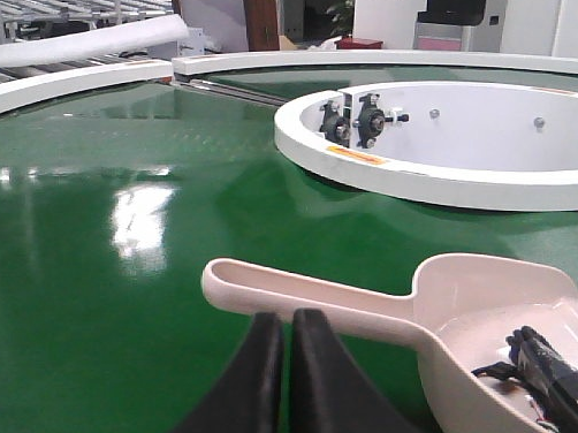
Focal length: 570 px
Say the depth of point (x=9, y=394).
~34.8 centimetres

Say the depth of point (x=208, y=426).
~7.5 centimetres

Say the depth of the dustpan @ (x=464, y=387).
~27.8 centimetres

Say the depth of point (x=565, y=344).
~40.2 centimetres

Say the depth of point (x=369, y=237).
~55.8 centimetres

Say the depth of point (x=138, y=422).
~32.9 centimetres

